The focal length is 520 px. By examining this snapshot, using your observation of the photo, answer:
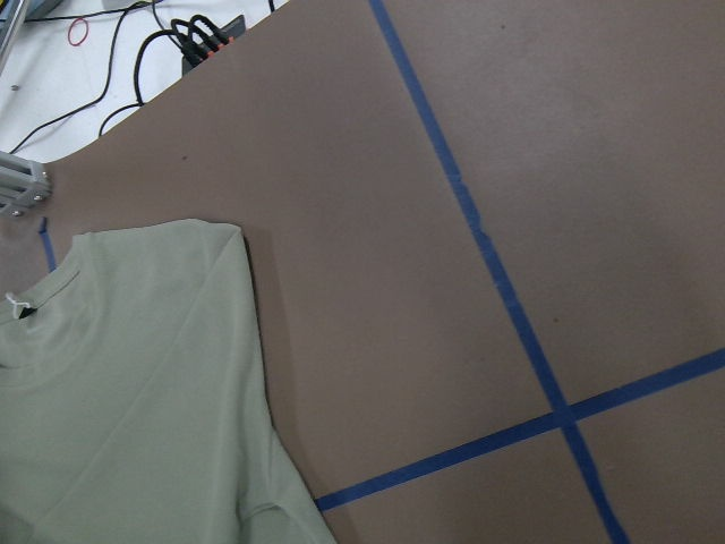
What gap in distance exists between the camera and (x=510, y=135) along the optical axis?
370 mm

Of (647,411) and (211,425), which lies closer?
(647,411)

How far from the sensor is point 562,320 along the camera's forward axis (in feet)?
1.115

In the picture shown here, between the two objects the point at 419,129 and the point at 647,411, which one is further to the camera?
the point at 419,129

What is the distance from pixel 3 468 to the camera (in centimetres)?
51.6

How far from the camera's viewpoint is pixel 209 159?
1.551 ft

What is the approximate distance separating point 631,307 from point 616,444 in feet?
0.276

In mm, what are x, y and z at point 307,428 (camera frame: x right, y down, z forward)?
(-43, 120, 397)

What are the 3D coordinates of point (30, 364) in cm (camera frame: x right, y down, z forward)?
(-33.4, 9.4, 52.3)

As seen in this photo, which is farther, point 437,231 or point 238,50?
point 238,50

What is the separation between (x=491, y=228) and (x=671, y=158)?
0.388 ft

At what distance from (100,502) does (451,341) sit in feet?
1.130

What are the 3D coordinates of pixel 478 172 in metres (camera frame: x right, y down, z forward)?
(0.082, -0.070, 0.375)

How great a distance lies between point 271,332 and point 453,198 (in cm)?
17.8

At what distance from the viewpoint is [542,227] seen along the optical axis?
1.159 feet

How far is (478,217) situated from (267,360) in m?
0.199

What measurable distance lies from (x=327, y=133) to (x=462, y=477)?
0.917ft

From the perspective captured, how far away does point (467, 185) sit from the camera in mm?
377

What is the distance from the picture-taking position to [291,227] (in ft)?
1.408

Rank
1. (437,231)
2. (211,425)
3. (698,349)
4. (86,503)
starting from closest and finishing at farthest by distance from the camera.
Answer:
(698,349)
(437,231)
(211,425)
(86,503)

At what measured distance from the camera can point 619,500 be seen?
0.313m

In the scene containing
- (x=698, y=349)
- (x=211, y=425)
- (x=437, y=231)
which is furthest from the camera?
(x=211, y=425)

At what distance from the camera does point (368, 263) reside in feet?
1.306
